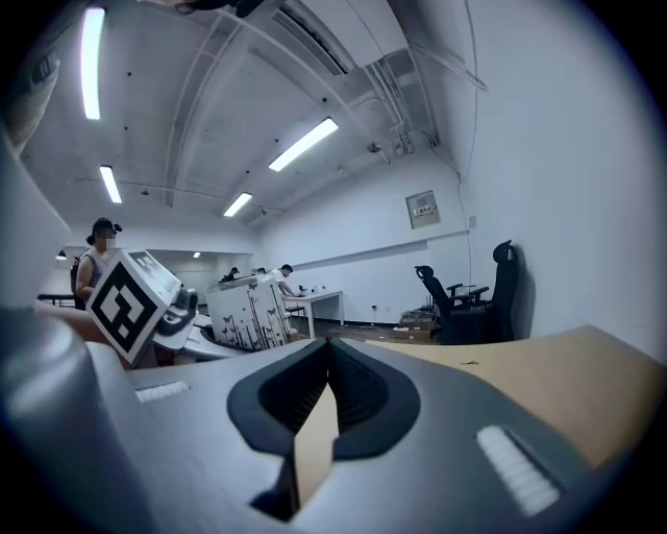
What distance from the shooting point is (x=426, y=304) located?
2.209 metres

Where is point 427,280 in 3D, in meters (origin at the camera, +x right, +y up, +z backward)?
(1.058, -0.192, -1.561)

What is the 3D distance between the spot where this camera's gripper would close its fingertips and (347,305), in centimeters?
310.1

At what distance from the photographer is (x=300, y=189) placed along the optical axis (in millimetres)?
3338

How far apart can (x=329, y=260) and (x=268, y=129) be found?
260.5 cm

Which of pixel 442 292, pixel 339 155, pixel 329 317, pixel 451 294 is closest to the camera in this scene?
pixel 442 292

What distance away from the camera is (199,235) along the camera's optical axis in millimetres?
3585

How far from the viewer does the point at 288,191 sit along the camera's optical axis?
3.471m

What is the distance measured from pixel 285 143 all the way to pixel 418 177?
2224 mm

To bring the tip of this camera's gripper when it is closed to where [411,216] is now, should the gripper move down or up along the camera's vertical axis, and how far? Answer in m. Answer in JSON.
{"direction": "up", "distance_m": 0.774}

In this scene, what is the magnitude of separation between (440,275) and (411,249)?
600 mm

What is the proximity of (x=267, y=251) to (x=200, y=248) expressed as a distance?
1936mm

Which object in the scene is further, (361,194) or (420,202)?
(361,194)

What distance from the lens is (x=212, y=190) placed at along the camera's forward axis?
3.017 metres

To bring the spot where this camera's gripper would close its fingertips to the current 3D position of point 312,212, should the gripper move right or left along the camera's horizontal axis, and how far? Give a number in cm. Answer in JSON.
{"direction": "left", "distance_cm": 41.8}

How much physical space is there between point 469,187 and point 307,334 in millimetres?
3318

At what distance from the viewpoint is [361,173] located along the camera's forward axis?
2747 millimetres

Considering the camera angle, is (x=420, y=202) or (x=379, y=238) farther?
(x=379, y=238)

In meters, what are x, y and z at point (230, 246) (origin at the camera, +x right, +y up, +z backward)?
(-2.991, 0.471, -4.272)

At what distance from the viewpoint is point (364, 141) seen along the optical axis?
7.172 feet

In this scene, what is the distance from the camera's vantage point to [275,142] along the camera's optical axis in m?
2.145

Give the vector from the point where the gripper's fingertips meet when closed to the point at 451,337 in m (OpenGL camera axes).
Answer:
(1.095, -0.622, -1.033)

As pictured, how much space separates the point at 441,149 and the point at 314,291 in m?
3.669

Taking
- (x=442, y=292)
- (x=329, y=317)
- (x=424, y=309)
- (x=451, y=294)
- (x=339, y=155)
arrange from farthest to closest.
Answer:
(x=329, y=317) → (x=339, y=155) → (x=424, y=309) → (x=451, y=294) → (x=442, y=292)

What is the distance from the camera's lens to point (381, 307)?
2.664 m

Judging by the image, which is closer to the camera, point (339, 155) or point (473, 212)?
point (473, 212)

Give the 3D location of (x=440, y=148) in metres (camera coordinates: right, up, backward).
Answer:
(1.726, 1.793, -1.873)
